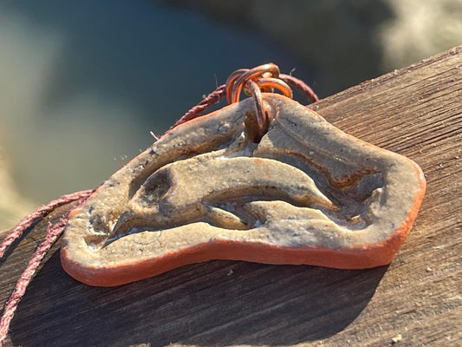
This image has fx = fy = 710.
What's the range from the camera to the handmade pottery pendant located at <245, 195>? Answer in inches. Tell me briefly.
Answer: Along the camera's viewing axis, the handmade pottery pendant located at <245, 195> is 4.0 in out.
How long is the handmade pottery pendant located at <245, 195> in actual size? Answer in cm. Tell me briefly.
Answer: The overall length of the handmade pottery pendant located at <245, 195> works out to 5.0 cm.
